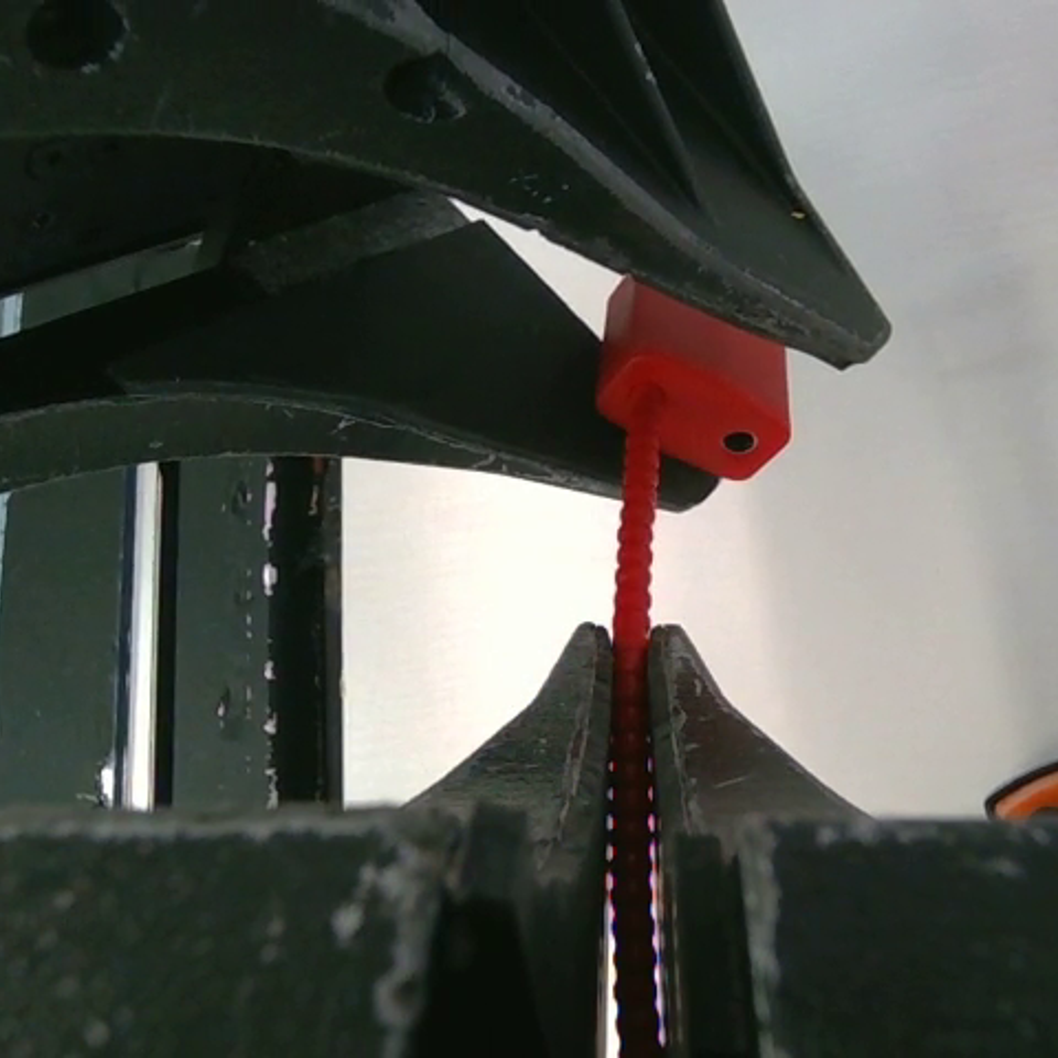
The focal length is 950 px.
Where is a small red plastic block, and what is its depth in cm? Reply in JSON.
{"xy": [675, 351], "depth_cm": 14.8}
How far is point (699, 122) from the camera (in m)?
0.14
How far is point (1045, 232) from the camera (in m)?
0.26
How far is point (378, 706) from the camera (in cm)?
29.1
